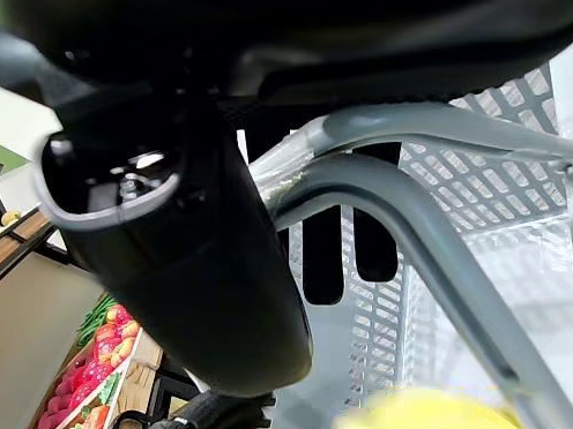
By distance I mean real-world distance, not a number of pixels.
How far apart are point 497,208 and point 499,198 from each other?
0.035 feet

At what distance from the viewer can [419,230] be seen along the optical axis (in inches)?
3.01

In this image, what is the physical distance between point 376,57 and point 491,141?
0.079m

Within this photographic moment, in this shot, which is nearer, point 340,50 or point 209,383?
point 340,50

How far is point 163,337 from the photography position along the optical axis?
6.4cm

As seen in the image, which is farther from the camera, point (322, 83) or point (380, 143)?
point (380, 143)

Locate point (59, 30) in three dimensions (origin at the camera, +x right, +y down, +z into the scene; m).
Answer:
(-0.029, -0.023, 0.046)

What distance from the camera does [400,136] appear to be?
0.084m

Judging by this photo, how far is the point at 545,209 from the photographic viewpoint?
307mm

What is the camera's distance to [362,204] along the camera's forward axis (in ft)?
0.262

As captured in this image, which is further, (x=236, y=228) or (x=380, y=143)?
(x=380, y=143)

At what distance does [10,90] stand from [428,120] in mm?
81

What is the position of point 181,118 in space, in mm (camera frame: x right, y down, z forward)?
(-15, -14, 52)

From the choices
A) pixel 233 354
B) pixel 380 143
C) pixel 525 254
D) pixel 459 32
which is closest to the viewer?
pixel 459 32

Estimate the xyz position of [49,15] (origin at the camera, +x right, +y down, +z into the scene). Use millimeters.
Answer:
(-29, -24, 45)

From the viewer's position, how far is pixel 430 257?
77 millimetres

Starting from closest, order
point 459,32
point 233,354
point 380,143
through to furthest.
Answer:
1. point 459,32
2. point 233,354
3. point 380,143

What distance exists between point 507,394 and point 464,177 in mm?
258

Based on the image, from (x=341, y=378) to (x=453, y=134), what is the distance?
0.301 meters

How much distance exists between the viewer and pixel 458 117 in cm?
9.2

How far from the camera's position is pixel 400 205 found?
7.7 cm

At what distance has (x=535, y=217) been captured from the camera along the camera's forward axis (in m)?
0.317

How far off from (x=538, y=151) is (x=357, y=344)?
256mm
